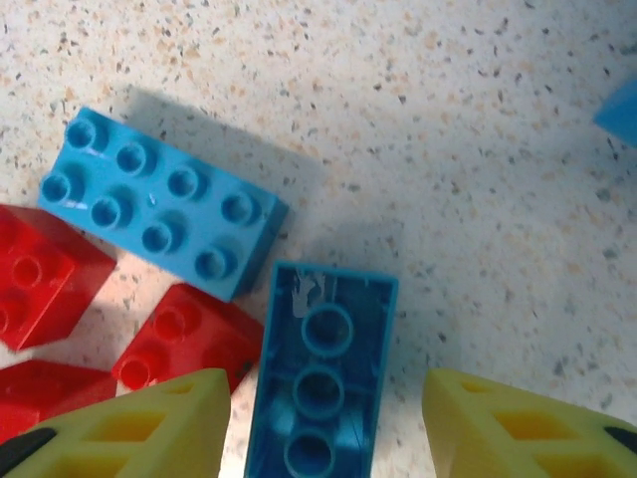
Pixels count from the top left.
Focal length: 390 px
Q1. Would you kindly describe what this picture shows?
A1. Several red and blue toy building bricks are scattered on a pale speckled surface, with two yellow gripper fingers reaching in from the bottom edge.

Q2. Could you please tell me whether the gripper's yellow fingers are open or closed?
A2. The yellow fingers are open, with a clear gap between them.

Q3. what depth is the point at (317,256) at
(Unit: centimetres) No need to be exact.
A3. Depth: 12 centimetres.

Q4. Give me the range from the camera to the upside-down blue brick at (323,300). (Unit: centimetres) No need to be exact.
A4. It's about 10 centimetres away.

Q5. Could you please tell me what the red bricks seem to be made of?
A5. They seem to be made of shiny, hard plastic.

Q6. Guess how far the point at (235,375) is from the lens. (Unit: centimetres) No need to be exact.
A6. 11 centimetres from the camera.

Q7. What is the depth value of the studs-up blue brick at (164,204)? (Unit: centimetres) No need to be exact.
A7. Approximately 11 centimetres.

